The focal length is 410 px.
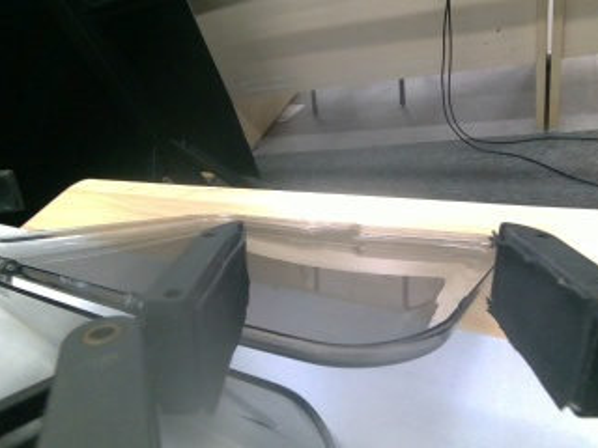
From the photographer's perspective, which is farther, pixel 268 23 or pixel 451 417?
pixel 268 23

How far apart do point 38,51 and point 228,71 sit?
24.46 inches

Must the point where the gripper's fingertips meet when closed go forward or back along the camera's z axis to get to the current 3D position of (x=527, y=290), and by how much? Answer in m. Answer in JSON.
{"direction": "back", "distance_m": 0.033}

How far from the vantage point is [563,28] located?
1002mm

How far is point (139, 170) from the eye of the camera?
1.480 meters

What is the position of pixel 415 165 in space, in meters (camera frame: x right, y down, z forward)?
(0.401, -0.201, 1.360)

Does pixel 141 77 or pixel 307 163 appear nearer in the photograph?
pixel 141 77

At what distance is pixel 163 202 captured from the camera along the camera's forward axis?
1.335 feet

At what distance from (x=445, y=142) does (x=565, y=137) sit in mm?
367

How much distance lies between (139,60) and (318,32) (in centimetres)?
56.0

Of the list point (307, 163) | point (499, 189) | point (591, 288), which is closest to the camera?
point (591, 288)

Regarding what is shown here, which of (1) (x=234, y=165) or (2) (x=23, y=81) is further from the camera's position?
(1) (x=234, y=165)

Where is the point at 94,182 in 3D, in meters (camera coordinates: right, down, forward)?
(-0.243, -0.050, 0.507)

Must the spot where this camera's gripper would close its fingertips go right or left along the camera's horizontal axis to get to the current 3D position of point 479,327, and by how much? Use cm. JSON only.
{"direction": "right", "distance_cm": 6.2}

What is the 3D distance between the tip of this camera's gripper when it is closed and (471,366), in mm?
90

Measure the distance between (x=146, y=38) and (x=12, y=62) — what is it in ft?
1.146

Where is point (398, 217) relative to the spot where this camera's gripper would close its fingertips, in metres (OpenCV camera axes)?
(0.051, -0.011, 0.165)

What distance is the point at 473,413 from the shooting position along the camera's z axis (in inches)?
5.85

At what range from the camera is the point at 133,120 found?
140.5 cm

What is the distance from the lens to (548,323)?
0.241ft

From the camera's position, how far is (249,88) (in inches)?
63.51

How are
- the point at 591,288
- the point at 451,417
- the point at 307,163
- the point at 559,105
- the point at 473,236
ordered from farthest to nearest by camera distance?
1. the point at 307,163
2. the point at 559,105
3. the point at 473,236
4. the point at 451,417
5. the point at 591,288

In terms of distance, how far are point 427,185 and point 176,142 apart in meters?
0.878

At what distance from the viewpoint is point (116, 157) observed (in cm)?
141.5

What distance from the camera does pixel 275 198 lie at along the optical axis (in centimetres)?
34.6

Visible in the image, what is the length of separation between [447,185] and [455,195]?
0.170 feet

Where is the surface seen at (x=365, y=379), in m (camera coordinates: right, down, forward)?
(0.029, 0.068, 0.176)
